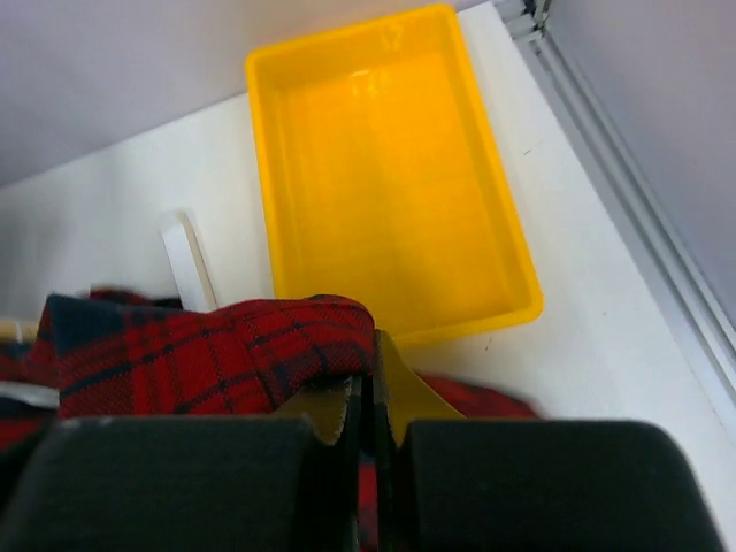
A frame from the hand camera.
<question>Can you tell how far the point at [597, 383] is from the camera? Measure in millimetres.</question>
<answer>about 444 mm</answer>
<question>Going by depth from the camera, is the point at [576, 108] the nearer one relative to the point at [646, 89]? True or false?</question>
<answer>false</answer>
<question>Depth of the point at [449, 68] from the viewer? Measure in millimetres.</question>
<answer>about 529 mm</answer>
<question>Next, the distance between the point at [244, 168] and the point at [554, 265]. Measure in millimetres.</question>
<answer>about 379 mm</answer>
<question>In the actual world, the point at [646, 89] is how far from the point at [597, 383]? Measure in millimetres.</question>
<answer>about 315 mm</answer>
